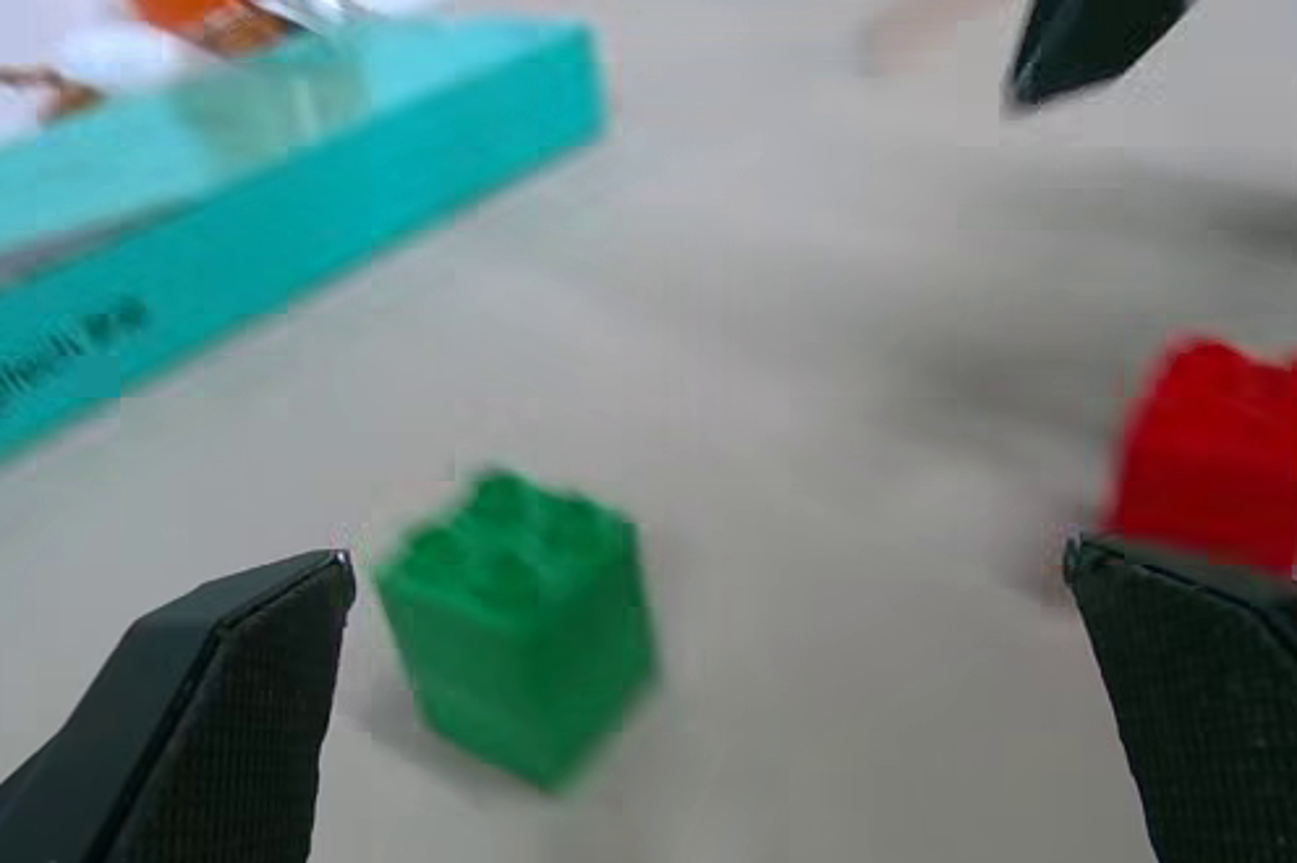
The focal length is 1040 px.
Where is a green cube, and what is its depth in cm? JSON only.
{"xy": [513, 600], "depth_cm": 14.6}
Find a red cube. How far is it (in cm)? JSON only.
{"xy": [1230, 472], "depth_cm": 15.2}
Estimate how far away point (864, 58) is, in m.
0.468
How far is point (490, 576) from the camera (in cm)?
14.8
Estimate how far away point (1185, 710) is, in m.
0.081
